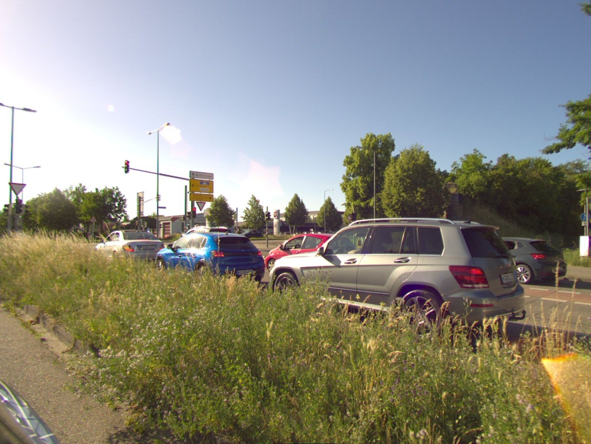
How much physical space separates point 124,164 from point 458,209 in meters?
23.9

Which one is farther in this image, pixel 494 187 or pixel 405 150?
pixel 494 187

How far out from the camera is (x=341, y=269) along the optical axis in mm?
5902

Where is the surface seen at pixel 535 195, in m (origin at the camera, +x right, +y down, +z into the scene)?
(25.87, -2.72, 38.82)

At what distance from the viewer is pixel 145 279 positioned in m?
7.77

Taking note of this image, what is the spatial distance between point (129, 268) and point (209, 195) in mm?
21847

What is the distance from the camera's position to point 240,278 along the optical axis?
9.32 meters

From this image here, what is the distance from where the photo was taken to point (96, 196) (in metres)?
72.9

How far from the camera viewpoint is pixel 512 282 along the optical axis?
15.9 feet

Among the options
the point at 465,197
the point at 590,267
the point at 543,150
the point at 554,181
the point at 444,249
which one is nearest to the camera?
the point at 444,249

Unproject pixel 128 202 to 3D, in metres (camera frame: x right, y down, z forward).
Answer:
(-34.23, -3.86, 77.14)

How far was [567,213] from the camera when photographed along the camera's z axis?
146ft

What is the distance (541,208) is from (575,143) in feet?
92.2

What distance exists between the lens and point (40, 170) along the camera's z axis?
43.9 meters

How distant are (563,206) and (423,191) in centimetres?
3077

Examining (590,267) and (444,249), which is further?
(590,267)

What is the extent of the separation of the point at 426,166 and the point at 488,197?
12.3 m

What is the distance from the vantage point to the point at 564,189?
3725 cm

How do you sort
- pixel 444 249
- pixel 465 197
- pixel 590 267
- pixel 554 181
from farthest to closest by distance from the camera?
pixel 554 181 > pixel 465 197 > pixel 590 267 > pixel 444 249

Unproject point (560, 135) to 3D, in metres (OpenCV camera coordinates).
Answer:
(13.22, -4.15, 17.86)

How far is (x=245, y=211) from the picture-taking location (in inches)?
3087

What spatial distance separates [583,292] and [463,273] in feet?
27.0

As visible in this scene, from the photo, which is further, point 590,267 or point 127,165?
point 127,165
